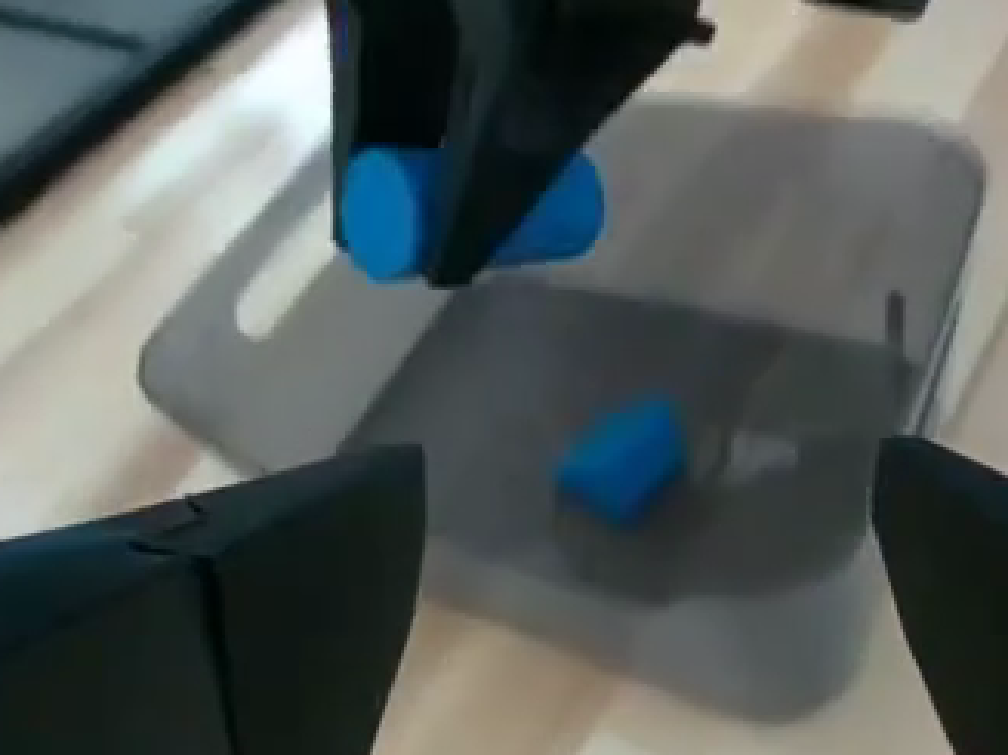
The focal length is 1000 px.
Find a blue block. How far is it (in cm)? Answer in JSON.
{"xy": [624, 460], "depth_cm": 28.2}
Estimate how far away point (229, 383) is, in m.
0.293
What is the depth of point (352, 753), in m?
0.083
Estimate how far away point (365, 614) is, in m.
0.085
